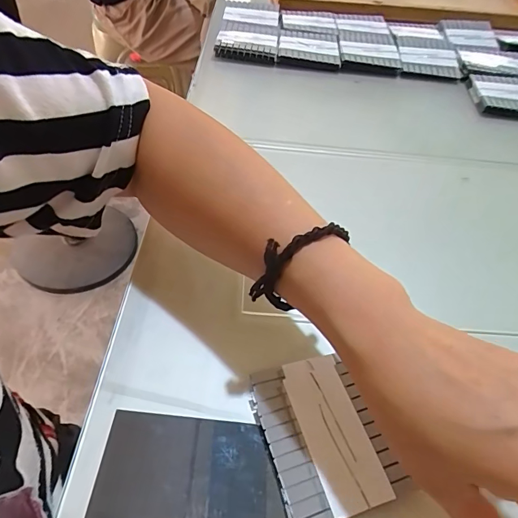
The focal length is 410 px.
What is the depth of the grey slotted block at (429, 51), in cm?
60.5
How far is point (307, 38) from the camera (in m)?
0.57
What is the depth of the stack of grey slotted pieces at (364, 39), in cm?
59.8
